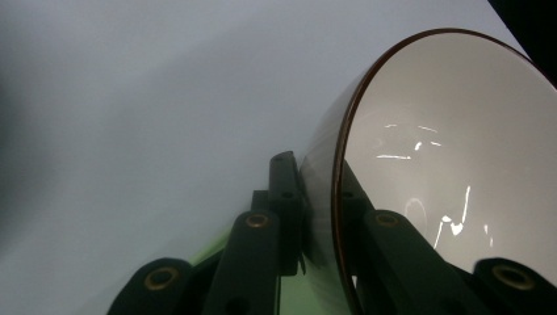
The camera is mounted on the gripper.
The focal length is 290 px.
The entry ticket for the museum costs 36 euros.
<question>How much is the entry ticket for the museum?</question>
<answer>36 euros</answer>
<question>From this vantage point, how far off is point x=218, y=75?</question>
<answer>16.1 cm</answer>
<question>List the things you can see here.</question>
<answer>A white bowl, a dark gripper, a pale surface and a patch of green.</answer>
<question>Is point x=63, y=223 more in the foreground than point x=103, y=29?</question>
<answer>Yes</answer>
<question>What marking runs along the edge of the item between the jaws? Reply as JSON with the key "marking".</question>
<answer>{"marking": "thin brown band"}</answer>
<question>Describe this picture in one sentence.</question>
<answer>A dark gripper holds the side of a shiny white bowl with a brown rim, above a pale surface.</answer>
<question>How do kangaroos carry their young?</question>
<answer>Kangaroo mothers carry their young in a pouch on their belly.</answer>
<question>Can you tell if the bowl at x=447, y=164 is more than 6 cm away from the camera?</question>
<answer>Yes</answer>
